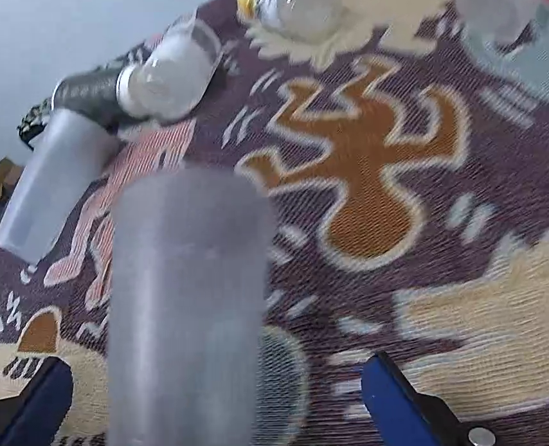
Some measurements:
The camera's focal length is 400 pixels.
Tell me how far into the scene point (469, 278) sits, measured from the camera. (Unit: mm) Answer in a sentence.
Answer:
Looking through the camera, point (469, 278) is about 166 millimetres away.
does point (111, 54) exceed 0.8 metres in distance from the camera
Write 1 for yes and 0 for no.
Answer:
1
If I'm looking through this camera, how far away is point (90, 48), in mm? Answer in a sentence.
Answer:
The distance between the lens and point (90, 48) is 1714 millimetres.
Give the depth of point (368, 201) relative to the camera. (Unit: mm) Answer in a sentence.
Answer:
From the viewpoint of this photo, point (368, 201) is 220 millimetres away.
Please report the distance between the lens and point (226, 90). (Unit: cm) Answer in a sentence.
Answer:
Relative to the camera, point (226, 90) sits at a depth of 37.8 centimetres.
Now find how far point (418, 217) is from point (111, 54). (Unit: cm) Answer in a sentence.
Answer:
The distance from point (111, 54) to point (418, 217) is 198.9 centimetres.
